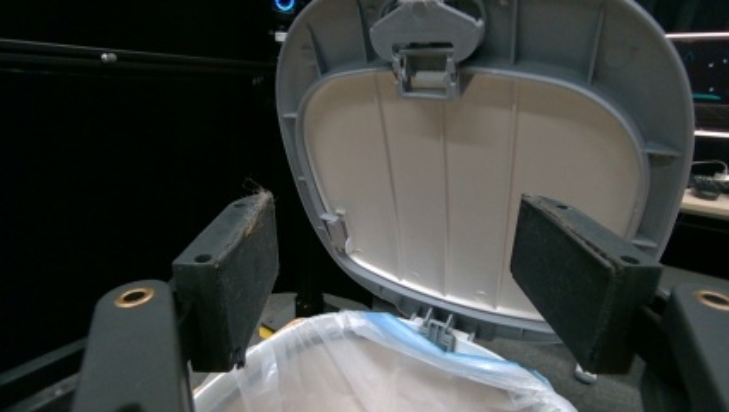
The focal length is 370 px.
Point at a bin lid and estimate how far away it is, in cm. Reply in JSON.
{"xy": [459, 105], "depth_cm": 16.5}
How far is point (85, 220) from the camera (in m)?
0.76
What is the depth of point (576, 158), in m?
0.15
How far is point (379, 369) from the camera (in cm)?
26.2
